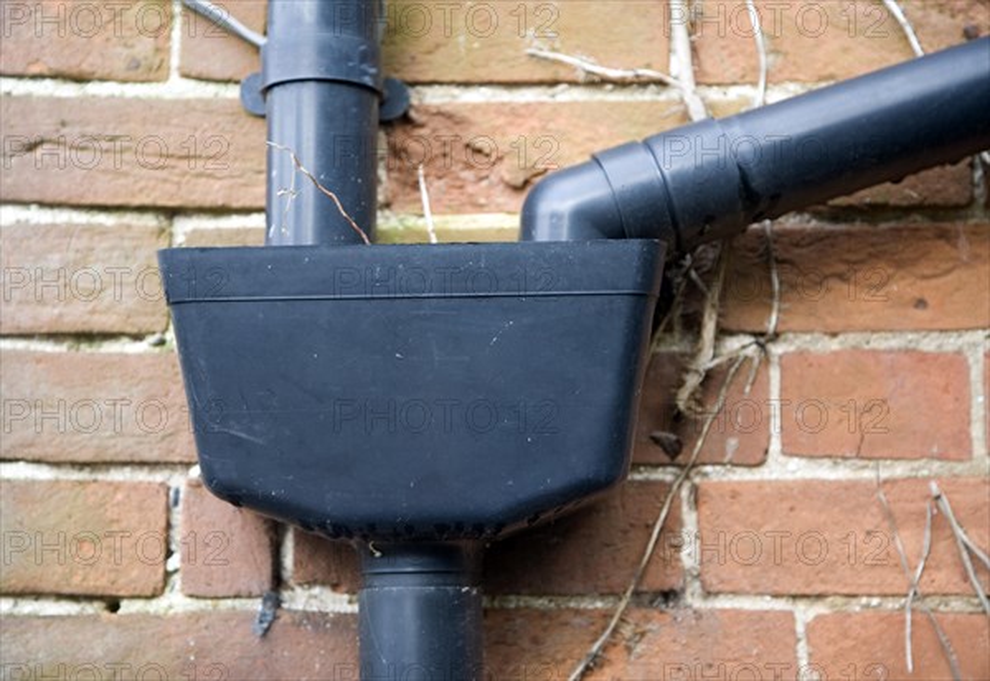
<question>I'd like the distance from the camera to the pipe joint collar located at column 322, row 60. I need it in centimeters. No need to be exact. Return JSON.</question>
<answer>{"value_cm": 100}</answer>
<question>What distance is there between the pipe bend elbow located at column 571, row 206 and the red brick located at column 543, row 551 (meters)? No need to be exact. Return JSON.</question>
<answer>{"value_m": 0.20}</answer>
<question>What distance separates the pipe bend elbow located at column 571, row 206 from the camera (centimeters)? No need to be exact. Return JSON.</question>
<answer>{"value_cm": 97}</answer>
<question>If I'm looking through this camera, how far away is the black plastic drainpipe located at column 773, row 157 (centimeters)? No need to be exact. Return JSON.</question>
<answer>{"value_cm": 97}</answer>
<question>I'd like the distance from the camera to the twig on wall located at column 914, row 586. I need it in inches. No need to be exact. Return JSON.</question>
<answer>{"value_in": 40}</answer>
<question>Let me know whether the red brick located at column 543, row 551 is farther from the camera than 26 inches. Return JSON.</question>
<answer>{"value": true}</answer>
